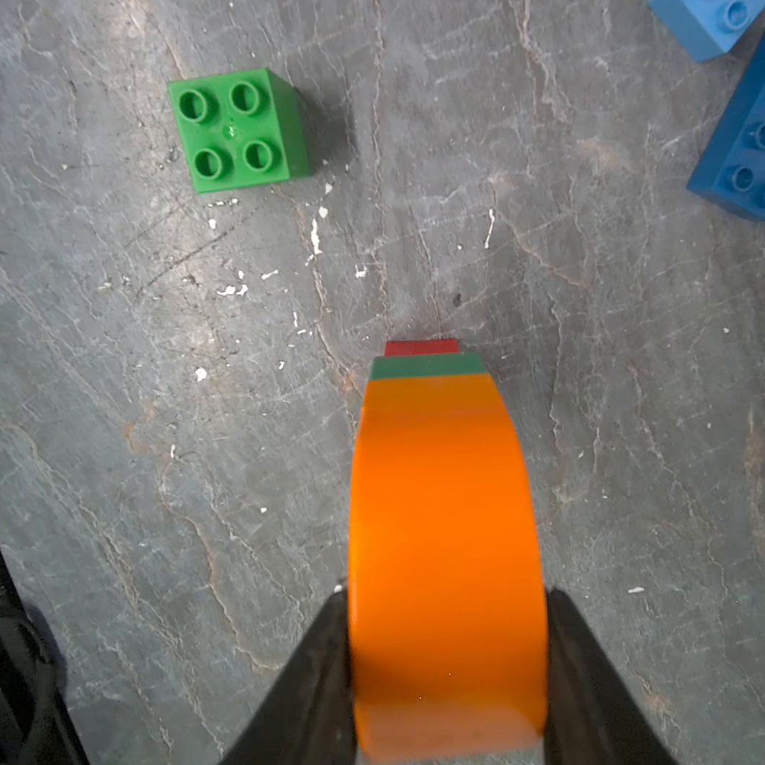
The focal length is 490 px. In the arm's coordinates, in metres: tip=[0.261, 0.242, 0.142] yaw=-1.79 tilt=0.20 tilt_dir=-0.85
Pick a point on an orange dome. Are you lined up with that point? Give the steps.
Orange dome: pixel (446, 507)
Where the gripper would land: (451, 616)
Offset right in the picture ≈ -0.002 m
Offset up in the picture ≈ 0.026 m
Picture right, in the arm's axes = (cos(yaw), sin(yaw)) = (cos(-1.79), sin(-1.79)) = (-0.217, -0.976)
Picture up, in the arm's axes = (-sin(yaw), cos(yaw)) = (0.976, -0.217)
Move = offset right * picture right + offset up * picture up = -0.002 * (-0.217, -0.976) + 0.026 * (0.976, -0.217) = (0.026, -0.004) m
Goal = tip + move = (0.261, 0.242) + (0.026, -0.004) = (0.287, 0.238) m
Distance to move = sqrt(0.026^2 + (-0.004)^2) = 0.026 m
Lined up (within 0.02 m)? 0.026 >= 0.02, so no
